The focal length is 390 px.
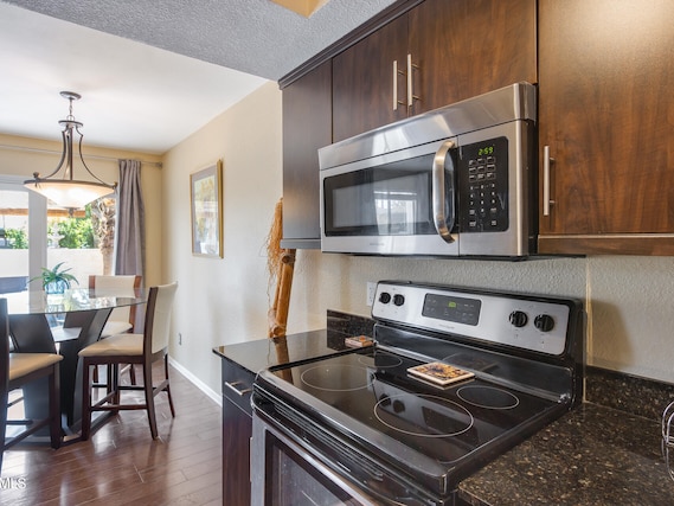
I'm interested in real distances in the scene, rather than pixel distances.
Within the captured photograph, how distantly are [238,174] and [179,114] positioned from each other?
0.87m

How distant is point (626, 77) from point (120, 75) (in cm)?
268

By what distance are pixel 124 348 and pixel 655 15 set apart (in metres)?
3.04

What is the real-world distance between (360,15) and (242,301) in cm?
208

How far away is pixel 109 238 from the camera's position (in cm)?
435

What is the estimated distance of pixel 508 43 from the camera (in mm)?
933

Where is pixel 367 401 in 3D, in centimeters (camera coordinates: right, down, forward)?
(8, 40, 105)

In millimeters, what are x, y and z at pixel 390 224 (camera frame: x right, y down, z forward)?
(165, -89, 1213)

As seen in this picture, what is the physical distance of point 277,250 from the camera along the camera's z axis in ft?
6.63

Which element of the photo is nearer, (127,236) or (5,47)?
(5,47)

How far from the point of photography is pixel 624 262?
102 cm

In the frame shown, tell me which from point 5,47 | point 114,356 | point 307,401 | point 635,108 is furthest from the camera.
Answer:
point 114,356

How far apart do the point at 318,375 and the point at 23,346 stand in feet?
8.32

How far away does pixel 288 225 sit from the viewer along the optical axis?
176 centimetres

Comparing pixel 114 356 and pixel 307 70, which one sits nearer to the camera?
pixel 307 70

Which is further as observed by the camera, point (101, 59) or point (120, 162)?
point (120, 162)

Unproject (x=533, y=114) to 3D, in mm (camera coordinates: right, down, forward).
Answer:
(445, -314, 895)

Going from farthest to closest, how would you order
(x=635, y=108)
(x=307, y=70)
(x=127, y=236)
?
1. (x=127, y=236)
2. (x=307, y=70)
3. (x=635, y=108)

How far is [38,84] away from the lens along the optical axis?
100 inches

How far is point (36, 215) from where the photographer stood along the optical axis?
3899 millimetres

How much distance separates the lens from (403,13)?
1.19 m

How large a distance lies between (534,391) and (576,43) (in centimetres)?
86

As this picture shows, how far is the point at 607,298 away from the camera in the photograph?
1054mm
